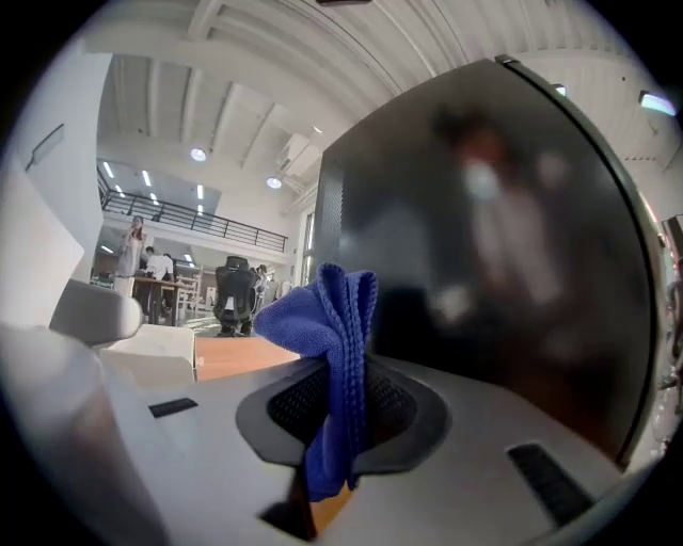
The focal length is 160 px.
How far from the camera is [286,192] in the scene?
6763 mm

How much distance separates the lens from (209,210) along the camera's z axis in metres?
4.949

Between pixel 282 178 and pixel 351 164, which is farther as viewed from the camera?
pixel 282 178

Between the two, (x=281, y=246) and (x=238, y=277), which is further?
(x=281, y=246)

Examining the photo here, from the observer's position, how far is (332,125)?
1.314 meters

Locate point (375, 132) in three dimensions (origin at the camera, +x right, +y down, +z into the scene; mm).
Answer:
(43, -212, 193)

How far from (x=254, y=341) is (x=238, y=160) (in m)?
7.578

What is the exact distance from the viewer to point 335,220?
0.719ft

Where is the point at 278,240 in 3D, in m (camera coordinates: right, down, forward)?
(-3.122, -1.569, 7.012)

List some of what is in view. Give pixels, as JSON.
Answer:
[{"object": "blue cloth", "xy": [317, 315]}]

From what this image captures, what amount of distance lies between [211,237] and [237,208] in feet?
5.068

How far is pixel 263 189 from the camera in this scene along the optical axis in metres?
5.985

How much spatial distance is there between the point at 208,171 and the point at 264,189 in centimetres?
237.0

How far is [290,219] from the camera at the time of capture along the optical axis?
23.893 ft

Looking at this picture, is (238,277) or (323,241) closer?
(323,241)

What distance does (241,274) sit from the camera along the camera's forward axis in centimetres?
190.0

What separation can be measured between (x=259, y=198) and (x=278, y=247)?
7.541 ft

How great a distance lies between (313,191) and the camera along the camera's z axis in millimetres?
5743
